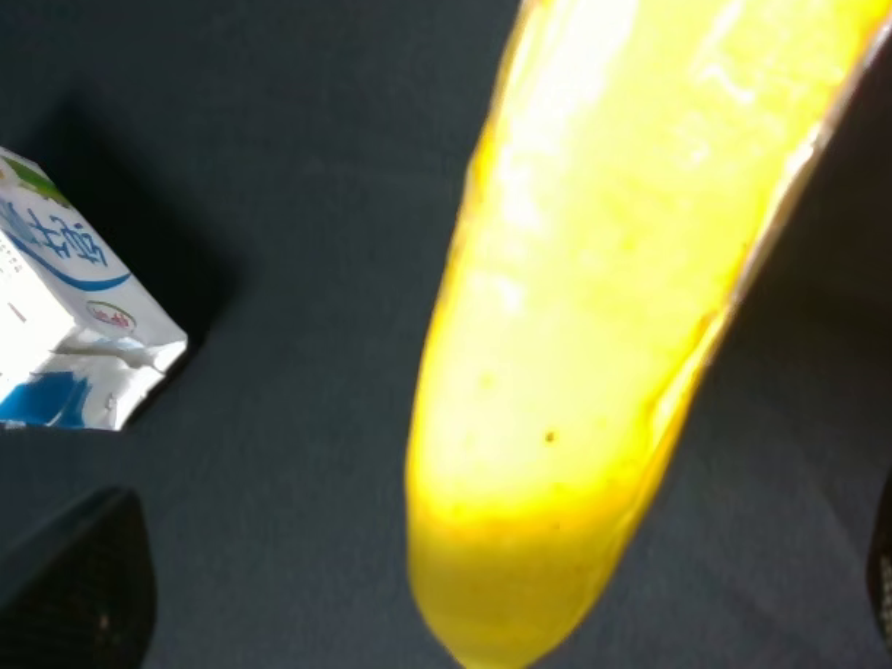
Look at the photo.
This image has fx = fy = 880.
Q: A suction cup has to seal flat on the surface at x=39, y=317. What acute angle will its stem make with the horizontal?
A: 75 deg.
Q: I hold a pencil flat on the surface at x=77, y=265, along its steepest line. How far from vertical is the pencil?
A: 4 deg.
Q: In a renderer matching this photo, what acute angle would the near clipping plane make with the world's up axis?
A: 74 deg.
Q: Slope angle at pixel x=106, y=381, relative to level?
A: 89 deg.
